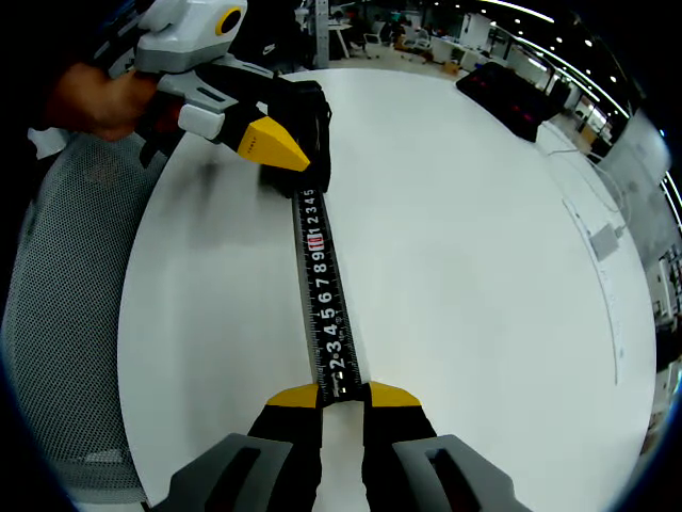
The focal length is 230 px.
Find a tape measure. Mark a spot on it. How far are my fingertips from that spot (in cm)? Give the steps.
Where the fingertips would meet: pixel (350, 375), depth ≈ 12.5 cm
Tape measure: pixel (327, 325), depth ≈ 11.9 cm
Ahead = object depth − fingertip depth = 11.9 − 12.5 = -0.6 cm
Right of the fingertips ≈ -1.3 cm
Down from the fingertips ≈ -3.3 cm
Straight-line distance = √(ahead² + right² + down²) = √((-0.6)² + (-1.3)² + (-3.3)²) = 3.6 cm
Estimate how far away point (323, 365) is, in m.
0.109
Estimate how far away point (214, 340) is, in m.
0.133
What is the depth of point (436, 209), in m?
0.175
